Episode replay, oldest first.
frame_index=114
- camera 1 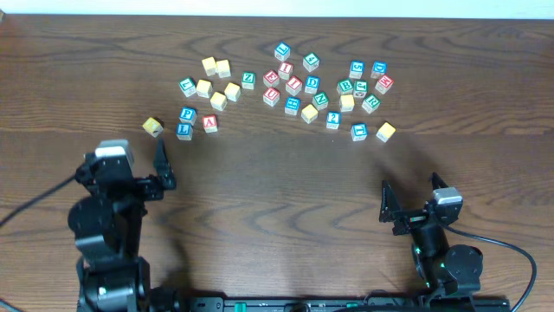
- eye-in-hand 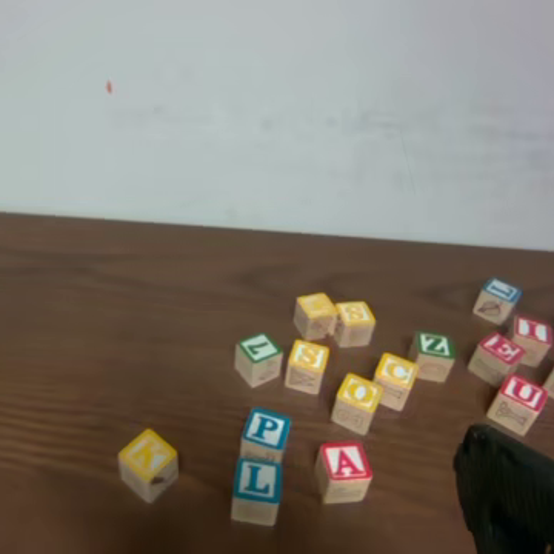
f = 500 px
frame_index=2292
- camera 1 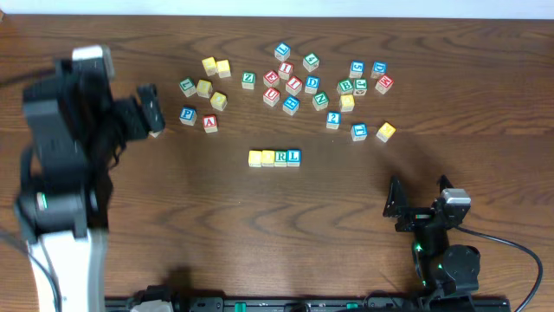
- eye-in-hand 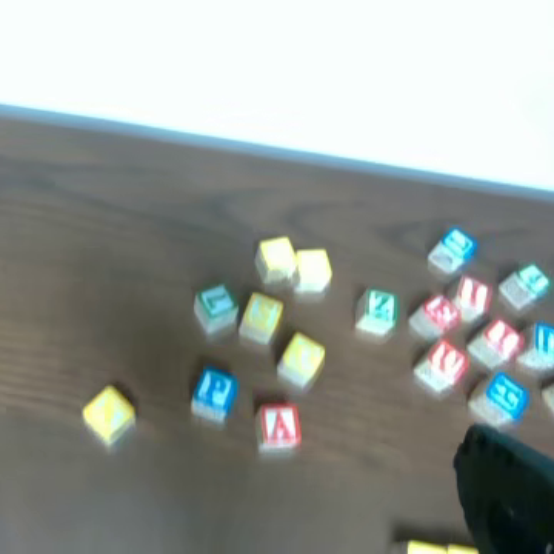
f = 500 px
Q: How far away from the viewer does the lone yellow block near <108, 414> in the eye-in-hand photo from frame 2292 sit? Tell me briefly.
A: Approximately 38.9 cm.
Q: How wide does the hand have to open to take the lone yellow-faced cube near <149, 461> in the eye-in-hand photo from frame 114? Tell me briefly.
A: 4.1 cm wide.
